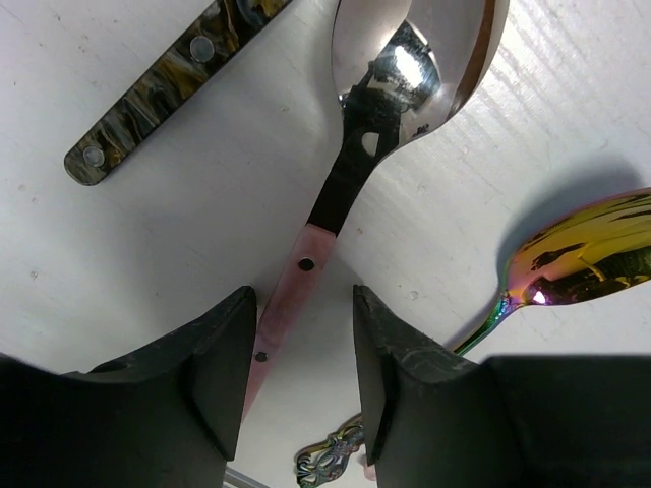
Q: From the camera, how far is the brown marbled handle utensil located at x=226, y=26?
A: around 4 inches
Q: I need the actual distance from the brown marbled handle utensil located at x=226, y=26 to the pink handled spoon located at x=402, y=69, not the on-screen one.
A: around 2 inches
